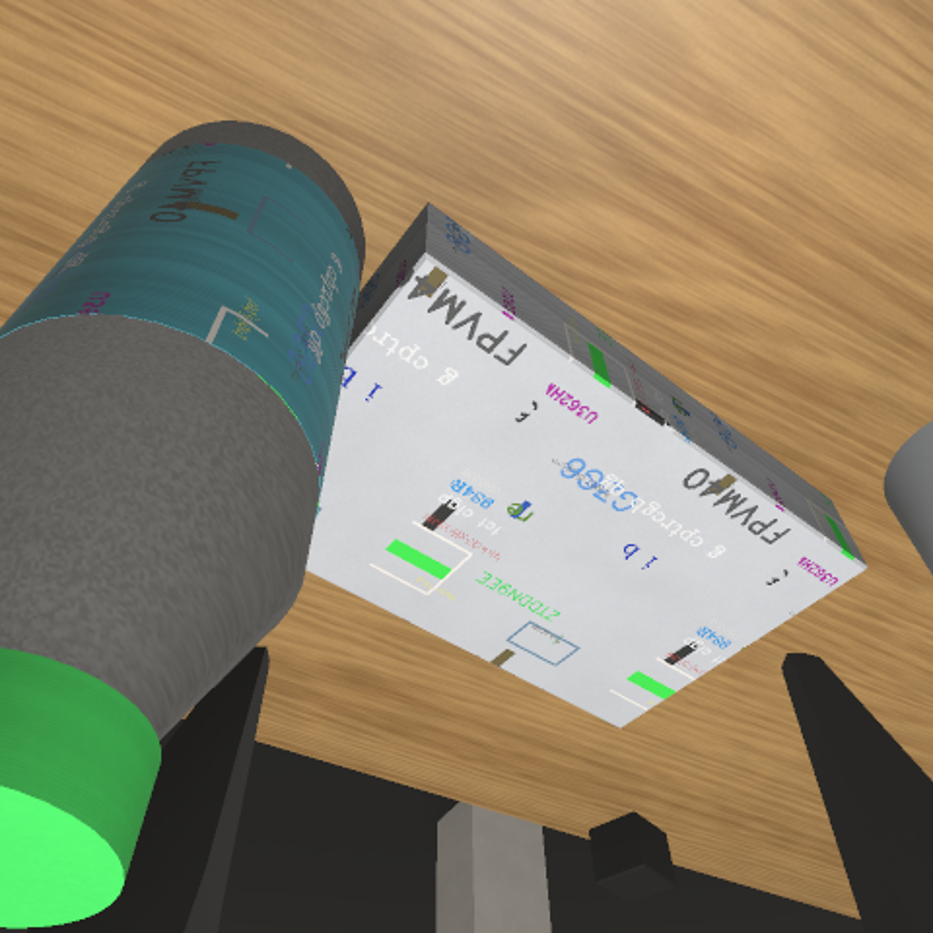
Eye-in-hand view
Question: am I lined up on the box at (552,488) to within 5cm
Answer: Yes.

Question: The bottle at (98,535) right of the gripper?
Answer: No.

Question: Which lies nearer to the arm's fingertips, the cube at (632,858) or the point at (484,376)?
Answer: The point at (484,376).

